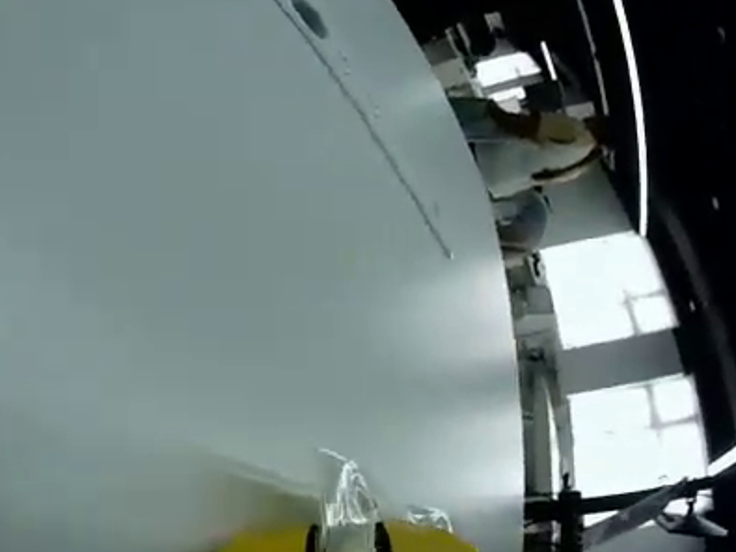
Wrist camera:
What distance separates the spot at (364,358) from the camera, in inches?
Looks like 7.1 in.
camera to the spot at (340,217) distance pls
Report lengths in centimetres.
Around 19.6 cm.
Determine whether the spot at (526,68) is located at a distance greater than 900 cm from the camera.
no
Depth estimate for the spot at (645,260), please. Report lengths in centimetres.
I'd estimate 449.1 cm.
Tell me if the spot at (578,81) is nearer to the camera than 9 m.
yes
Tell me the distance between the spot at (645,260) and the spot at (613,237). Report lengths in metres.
Just about 0.575 m.
